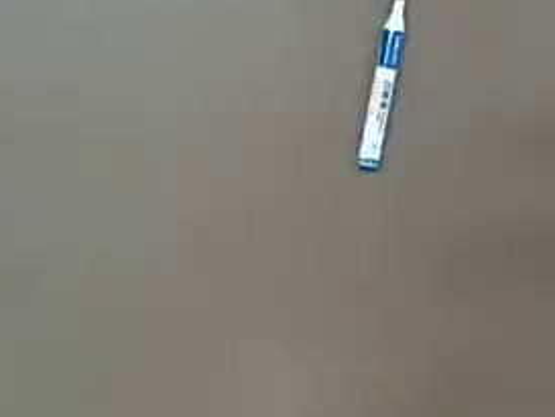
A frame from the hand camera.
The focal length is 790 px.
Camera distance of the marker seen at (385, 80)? 580 millimetres.
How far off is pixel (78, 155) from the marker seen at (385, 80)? 247 millimetres.
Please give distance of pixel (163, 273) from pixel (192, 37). 188 millimetres.
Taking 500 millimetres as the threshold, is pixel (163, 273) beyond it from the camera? Yep.
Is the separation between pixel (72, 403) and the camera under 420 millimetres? Nope.
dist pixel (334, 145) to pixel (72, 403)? 310 millimetres.
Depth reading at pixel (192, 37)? 605 millimetres.
